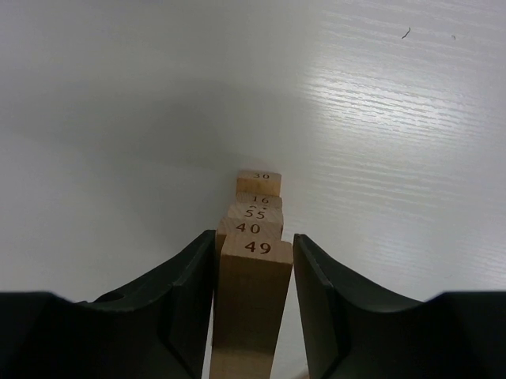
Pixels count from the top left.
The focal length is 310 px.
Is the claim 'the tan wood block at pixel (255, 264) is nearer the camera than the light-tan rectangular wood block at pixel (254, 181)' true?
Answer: Yes.
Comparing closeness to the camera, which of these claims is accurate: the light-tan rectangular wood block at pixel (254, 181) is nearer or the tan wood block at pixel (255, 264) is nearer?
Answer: The tan wood block is nearer.
